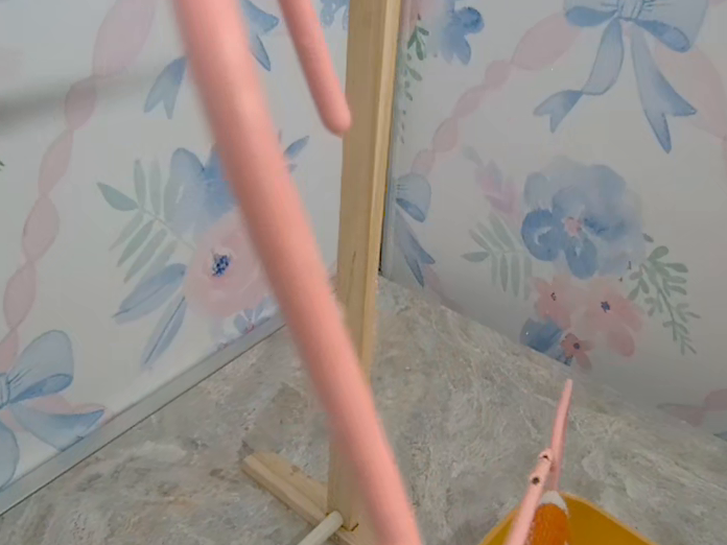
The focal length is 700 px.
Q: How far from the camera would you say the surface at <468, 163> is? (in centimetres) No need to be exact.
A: 86 centimetres
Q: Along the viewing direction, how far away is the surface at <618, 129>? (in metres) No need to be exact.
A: 0.73 metres
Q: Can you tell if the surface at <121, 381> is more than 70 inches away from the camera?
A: No
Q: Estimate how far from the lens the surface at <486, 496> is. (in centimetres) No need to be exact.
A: 64 centimetres
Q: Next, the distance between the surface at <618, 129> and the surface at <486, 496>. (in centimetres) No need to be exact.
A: 38 centimetres
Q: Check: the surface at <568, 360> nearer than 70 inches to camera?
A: Yes
